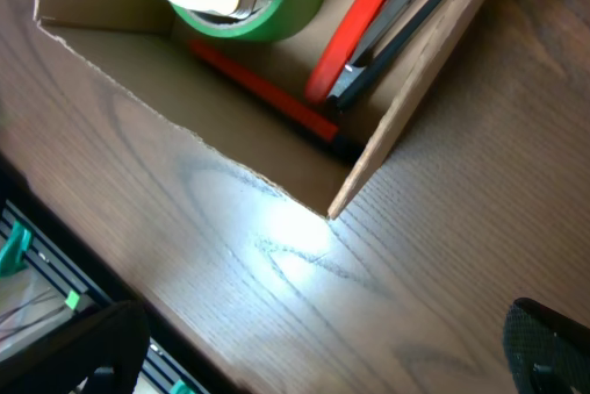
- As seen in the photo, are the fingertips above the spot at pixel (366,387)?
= yes
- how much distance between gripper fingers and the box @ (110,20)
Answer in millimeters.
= 236
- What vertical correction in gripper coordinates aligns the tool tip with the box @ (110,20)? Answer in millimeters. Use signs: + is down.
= -71
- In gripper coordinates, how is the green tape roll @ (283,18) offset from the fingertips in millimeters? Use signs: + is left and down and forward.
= [+23, -72, +162]
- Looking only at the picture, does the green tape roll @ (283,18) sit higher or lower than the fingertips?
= higher
